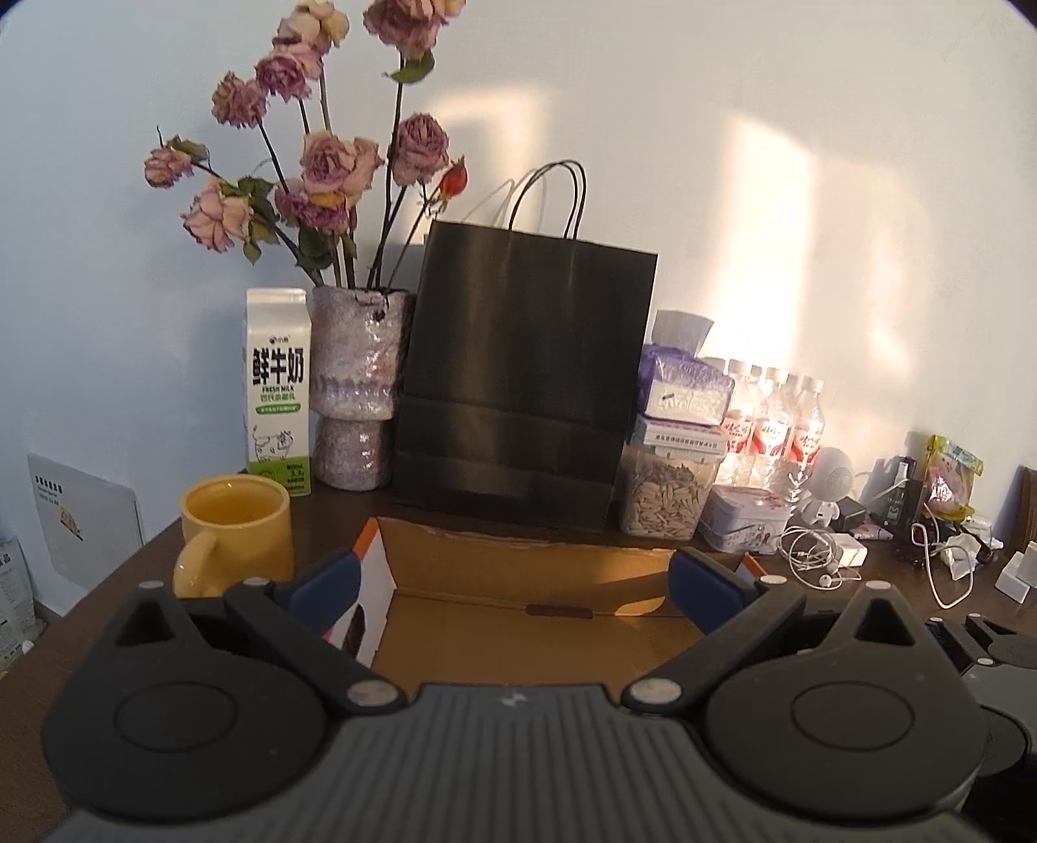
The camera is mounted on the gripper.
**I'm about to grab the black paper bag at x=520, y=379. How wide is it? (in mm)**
253

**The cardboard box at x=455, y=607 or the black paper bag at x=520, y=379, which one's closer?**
cardboard box

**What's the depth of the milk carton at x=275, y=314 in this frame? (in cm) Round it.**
46

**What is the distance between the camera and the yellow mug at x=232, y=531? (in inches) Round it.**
12

